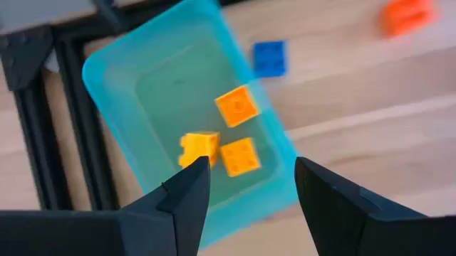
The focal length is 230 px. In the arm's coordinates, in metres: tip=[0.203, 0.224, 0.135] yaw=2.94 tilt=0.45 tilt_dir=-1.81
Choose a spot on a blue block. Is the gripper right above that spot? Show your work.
Blue block: at (269, 58)
Where the gripper would land: (239, 161)
Error right in the image ~ 0.031 m
Error up in the image ~ 0.100 m
Image right, in the arm's axes = (cos(yaw), sin(yaw)) = (cos(2.94), sin(2.94)) = (-0.980, 0.200)
Image up, in the arm's axes = (-sin(yaw), cos(yaw)) = (-0.200, -0.980)
Move = error right * image right + error up * image up = 0.031 * (-0.980, 0.200) + 0.100 * (-0.200, -0.980) = (-0.050, -0.092) m
Target = tip + move = (0.203, 0.224) + (-0.050, -0.092) = (0.153, 0.132) m
Distance to move = sqrt((-0.050)**2 + (-0.092)**2) = 0.105 m
Lined up (within 0.02 m)? 0.105 >= 0.02, so no
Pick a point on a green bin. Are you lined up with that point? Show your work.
Green bin: at (135, 92)
Where the gripper would land: (239, 161)
Error right in the image ~ -0.111 m
Error up in the image ~ 0.074 m
Image right, in the arm's axes = (cos(yaw), sin(yaw)) = (cos(2.94), sin(2.94)) = (-0.980, 0.200)
Image up, in the arm's axes = (-sin(yaw), cos(yaw)) = (-0.200, -0.980)
Move = error right * image right + error up * image up = -0.111 * (-0.980, 0.200) + 0.074 * (-0.200, -0.980) = (0.094, -0.095) m
Target = tip + move = (0.203, 0.224) + (0.094, -0.095) = (0.297, 0.129) m
Distance to move = sqrt(0.094**2 + (-0.095)**2) = 0.134 m
Lined up (within 0.02 m)? 0.134 >= 0.02, so no
